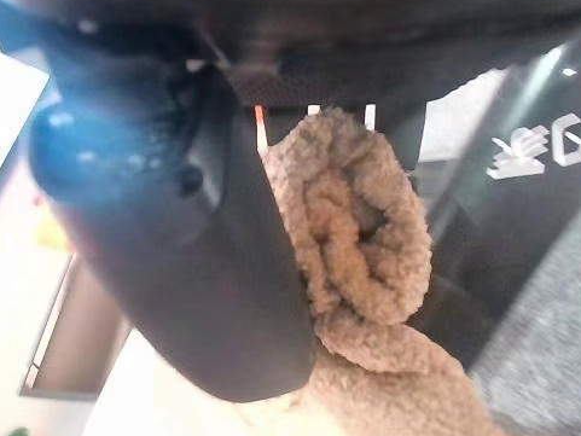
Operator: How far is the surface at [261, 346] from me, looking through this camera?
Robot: 7.4 cm
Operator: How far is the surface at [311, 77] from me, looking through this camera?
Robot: 6.0 cm
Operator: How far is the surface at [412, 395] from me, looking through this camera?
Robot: 9.0 cm
